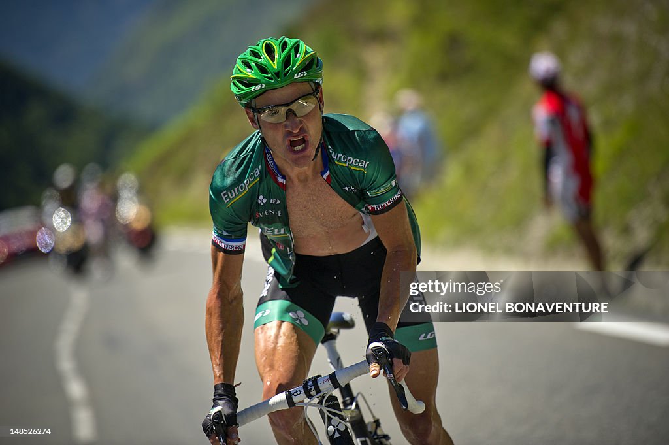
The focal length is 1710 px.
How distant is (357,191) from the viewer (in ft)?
24.4

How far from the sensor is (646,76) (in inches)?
974

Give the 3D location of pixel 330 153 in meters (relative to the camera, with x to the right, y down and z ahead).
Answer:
(-0.02, -0.30, 7.34)

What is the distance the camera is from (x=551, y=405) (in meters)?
12.4

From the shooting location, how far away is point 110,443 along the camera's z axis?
46.2 ft

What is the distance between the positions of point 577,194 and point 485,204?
34.6 feet

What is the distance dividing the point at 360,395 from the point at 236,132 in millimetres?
64069

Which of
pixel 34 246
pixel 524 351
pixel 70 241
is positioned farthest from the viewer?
pixel 34 246

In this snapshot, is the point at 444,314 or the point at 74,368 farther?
the point at 74,368

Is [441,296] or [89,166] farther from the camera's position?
[89,166]

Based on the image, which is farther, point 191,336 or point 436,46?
point 436,46

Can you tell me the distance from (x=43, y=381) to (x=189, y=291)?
10.2 metres

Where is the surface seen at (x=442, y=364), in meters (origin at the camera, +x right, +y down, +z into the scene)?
(0.98, 1.29, 15.59)

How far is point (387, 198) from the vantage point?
286 inches

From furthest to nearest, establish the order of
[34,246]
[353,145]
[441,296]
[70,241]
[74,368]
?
[34,246] > [70,241] > [74,368] > [441,296] > [353,145]

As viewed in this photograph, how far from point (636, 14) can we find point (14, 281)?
23275mm

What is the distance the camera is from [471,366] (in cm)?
1525

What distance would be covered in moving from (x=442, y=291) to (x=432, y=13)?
1545 inches

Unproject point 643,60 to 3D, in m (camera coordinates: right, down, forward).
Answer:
(4.56, -2.39, 25.34)

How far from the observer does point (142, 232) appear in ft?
134

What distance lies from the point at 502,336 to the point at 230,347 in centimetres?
989

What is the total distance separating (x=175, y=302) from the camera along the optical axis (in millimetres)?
27641

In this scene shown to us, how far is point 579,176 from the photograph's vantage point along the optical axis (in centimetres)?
1783
